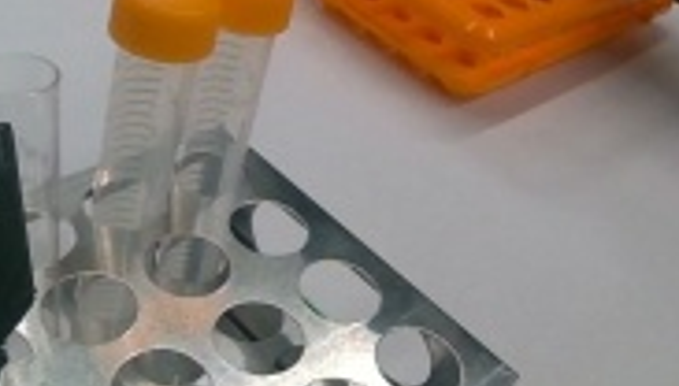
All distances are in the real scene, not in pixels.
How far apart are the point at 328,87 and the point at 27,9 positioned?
0.14 meters

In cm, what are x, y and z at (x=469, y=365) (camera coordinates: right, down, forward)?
(2.8, 3.6, 17.4)

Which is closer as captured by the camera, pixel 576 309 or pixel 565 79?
pixel 576 309

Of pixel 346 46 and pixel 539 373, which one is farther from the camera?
pixel 346 46

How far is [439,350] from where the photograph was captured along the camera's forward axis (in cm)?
18.1

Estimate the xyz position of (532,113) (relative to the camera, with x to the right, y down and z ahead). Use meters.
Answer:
(0.098, -0.041, 0.408)

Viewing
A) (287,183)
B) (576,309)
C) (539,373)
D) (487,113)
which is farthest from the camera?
(487,113)

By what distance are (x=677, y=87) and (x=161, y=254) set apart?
382mm

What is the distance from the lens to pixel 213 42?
15.9 cm

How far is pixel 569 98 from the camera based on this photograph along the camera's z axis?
0.43m

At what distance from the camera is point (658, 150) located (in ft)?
1.34

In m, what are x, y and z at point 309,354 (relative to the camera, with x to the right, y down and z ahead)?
(-0.006, 0.032, 0.165)

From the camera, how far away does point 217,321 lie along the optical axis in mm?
165

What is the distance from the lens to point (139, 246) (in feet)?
0.58

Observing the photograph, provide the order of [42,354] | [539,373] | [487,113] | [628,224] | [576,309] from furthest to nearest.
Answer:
1. [487,113]
2. [628,224]
3. [576,309]
4. [539,373]
5. [42,354]

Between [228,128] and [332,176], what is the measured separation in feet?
0.49

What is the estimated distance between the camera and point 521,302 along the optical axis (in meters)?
0.30

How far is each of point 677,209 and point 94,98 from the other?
0.27 meters

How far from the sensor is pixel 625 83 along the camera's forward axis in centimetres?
45.7

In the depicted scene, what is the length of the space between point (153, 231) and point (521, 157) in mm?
233

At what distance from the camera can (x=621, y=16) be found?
46.9 centimetres

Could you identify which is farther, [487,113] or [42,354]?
[487,113]
